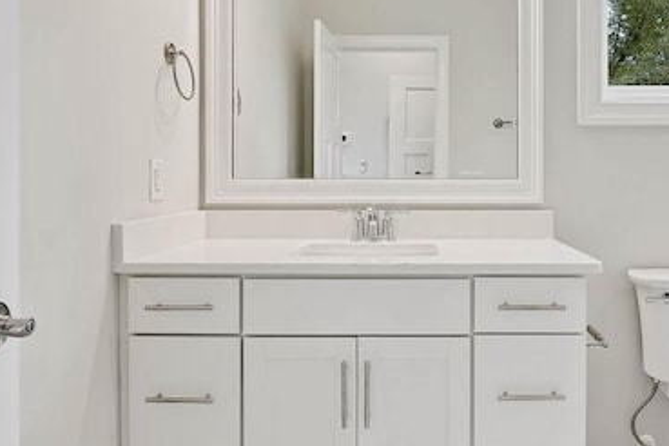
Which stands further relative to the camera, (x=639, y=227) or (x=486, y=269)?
(x=639, y=227)

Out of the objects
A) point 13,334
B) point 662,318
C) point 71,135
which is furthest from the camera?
point 662,318

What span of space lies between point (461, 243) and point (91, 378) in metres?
1.13

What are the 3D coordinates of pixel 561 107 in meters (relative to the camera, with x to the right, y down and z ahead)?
(0.77, -0.39, 2.23)

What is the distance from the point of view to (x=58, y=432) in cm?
157

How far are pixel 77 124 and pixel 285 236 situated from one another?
92 centimetres

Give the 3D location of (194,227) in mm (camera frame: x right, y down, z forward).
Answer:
(-440, 11, 2266)

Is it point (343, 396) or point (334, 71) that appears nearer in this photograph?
point (343, 396)

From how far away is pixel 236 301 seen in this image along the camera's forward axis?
1.77 m

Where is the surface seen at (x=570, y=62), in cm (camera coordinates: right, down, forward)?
(80, -54, 222)

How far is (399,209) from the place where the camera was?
230 centimetres

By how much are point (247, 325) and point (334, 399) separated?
29 centimetres

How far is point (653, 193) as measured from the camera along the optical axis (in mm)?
2209

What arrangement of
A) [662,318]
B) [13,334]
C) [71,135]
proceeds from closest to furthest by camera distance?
1. [13,334]
2. [71,135]
3. [662,318]

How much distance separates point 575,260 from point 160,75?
1.27 metres

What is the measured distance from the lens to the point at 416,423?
1730mm

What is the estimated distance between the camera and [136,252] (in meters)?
1.85

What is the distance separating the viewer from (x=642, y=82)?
7.48ft

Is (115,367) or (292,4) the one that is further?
(292,4)

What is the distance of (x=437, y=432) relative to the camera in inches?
67.8

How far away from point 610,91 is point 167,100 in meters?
1.47

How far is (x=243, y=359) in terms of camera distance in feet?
5.80

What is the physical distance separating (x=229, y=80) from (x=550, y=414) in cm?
147
